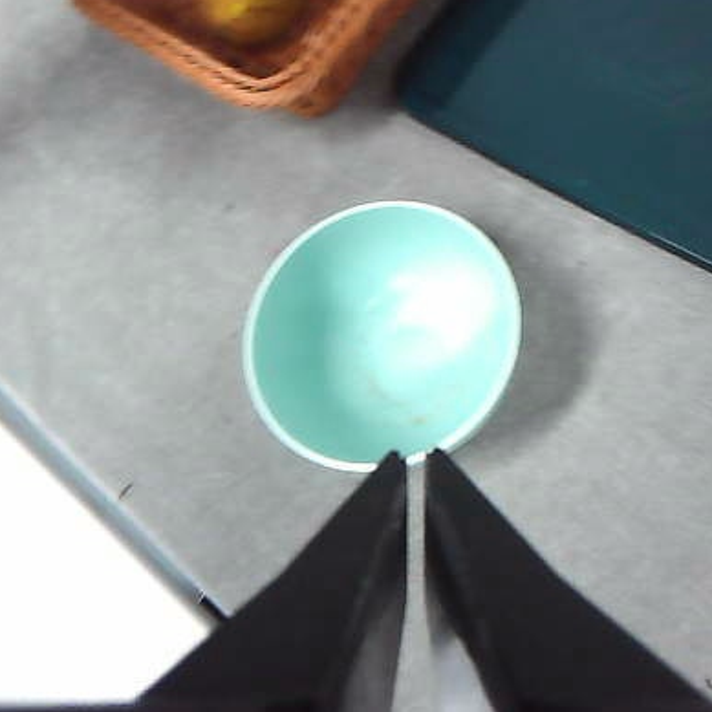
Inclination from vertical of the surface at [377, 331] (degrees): 69
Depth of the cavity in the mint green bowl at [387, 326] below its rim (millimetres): 48
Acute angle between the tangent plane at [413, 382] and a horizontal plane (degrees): 4
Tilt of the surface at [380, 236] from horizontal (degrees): 67
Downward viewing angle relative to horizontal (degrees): 64
